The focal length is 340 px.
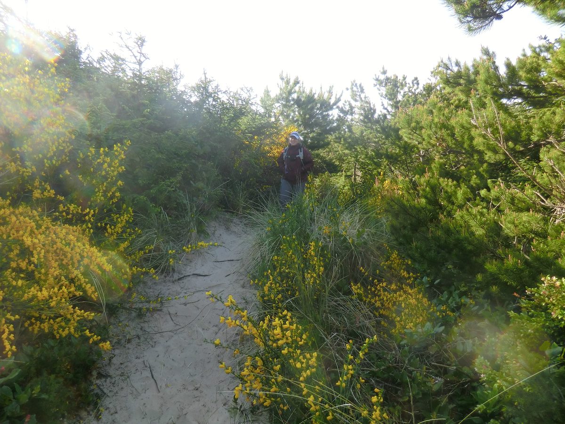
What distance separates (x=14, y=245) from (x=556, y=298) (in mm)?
3596

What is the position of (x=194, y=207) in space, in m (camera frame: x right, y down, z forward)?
(-1.35, -0.07, 5.14)

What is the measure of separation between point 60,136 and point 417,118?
399cm

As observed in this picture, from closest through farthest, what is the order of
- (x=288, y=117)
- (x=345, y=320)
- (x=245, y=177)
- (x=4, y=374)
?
(x=4, y=374)
(x=345, y=320)
(x=245, y=177)
(x=288, y=117)

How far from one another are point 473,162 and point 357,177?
10.6 feet

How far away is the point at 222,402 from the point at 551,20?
4.28 meters

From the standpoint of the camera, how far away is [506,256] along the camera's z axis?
8.43 feet

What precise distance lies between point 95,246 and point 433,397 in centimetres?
323

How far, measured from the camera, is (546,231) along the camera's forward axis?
246 cm

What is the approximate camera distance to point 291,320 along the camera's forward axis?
3045 mm

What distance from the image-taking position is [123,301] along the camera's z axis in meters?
3.44

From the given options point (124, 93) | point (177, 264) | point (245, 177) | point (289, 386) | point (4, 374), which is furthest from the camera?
point (245, 177)

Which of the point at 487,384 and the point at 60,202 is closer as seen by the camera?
the point at 487,384

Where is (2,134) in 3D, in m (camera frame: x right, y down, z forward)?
(-2.51, -0.70, 3.01)

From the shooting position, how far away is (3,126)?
9.82 feet

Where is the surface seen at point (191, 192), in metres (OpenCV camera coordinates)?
(-1.47, -0.31, 5.44)

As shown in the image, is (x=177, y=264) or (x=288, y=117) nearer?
(x=177, y=264)

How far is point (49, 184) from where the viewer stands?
3.48 meters

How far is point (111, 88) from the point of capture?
497cm

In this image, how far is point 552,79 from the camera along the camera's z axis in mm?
2998

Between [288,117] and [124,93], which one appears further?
[288,117]

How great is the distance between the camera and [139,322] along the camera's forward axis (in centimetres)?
339

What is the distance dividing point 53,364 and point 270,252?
2.46m
